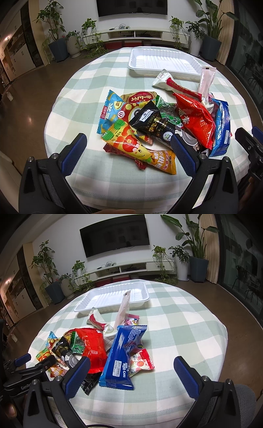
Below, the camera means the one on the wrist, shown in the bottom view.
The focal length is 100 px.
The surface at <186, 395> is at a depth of 11.7 cm.
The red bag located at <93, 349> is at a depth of 16.1 cm.
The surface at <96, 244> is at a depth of 143.5 cm.
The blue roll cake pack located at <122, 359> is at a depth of 14.8 cm.
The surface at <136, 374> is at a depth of 16.6 cm.
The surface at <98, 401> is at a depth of 13.2 cm.
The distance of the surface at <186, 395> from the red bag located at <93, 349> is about 17.5 cm.
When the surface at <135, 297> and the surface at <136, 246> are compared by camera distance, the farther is the surface at <136, 246>.
